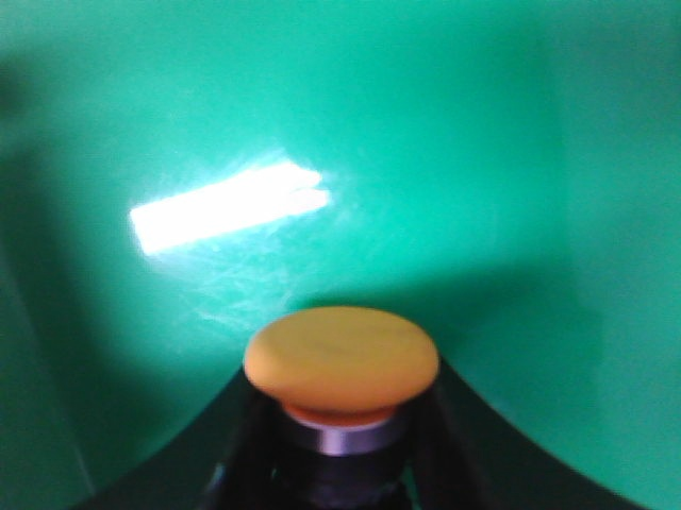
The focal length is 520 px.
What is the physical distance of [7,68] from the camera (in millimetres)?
114

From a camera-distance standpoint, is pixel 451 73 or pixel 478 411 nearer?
pixel 478 411

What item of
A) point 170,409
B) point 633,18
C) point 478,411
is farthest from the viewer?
point 170,409

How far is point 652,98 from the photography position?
4.22 inches

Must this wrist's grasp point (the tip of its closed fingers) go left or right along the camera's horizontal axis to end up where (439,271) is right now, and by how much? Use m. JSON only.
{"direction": "right", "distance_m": 0.021}

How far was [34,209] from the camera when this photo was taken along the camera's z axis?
4.70 inches

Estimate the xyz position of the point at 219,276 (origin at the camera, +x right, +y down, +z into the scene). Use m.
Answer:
(-0.029, 0.008, 0.120)

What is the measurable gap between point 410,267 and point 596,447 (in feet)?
0.195

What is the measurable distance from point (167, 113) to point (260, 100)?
0.068 feet

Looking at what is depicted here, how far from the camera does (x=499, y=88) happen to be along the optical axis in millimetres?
109

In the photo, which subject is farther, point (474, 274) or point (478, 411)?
point (474, 274)

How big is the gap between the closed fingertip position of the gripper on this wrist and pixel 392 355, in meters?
0.026

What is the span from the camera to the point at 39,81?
0.114 meters

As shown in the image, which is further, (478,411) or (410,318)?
(410,318)

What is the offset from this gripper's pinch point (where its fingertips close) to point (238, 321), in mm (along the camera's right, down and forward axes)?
(-25, -14, 4)

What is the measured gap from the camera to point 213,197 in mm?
117

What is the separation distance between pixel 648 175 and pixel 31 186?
0.134 meters

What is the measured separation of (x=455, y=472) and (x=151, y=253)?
81 millimetres

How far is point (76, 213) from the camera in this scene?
0.119m

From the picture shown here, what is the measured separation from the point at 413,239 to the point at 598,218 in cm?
3.9

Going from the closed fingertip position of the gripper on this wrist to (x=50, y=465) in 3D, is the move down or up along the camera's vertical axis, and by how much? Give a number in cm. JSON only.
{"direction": "down", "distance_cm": 1.9}

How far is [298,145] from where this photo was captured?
0.113m

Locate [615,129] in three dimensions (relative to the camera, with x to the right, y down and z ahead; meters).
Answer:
(0.056, -0.024, 0.109)

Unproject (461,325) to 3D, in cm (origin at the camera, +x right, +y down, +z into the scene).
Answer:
(2.6, 1.8, 11.8)

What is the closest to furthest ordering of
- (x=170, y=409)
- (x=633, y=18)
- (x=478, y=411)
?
(x=478, y=411) → (x=633, y=18) → (x=170, y=409)

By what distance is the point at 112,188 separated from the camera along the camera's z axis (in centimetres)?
11.8
